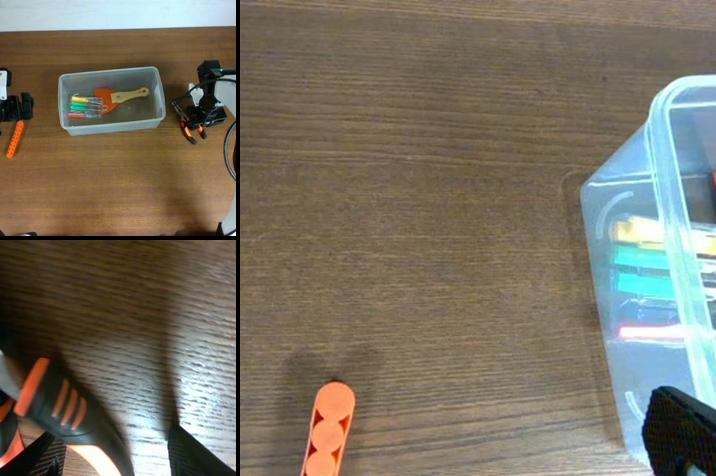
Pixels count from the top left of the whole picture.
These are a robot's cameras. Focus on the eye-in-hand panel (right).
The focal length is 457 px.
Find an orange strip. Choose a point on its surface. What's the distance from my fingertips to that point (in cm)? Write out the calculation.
Where the fingertips would meet: at (429, 413), depth ≈ 9.5 cm
Orange strip: at (324, 447), depth ≈ 21.4 cm
Ahead = object depth − fingertip depth = 21.4 − 9.5 = 11.9 cm
Right of the fingertips ≈ -5.1 cm
Down from the fingertips ≈ 5.8 cm
Straight-line distance = √(ahead² + right² + down²) = √(11.9² + (-5.1)² + 5.8²) = 14.2 cm
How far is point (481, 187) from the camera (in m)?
0.276
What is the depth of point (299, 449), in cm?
23.4
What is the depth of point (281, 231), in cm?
25.7
